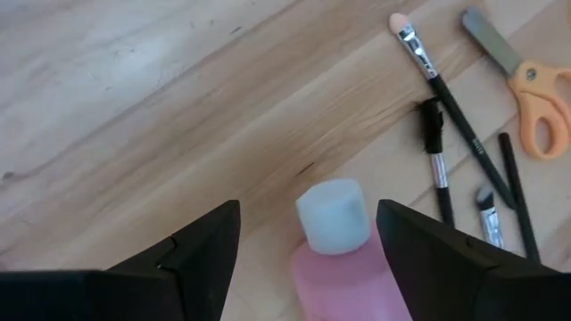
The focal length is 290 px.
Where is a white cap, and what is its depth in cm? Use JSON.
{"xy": [332, 210], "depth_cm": 11.3}
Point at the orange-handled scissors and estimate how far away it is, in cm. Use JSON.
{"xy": [532, 80], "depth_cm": 17.3}
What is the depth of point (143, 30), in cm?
11.5
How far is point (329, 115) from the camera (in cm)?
14.3
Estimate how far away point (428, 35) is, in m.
0.15
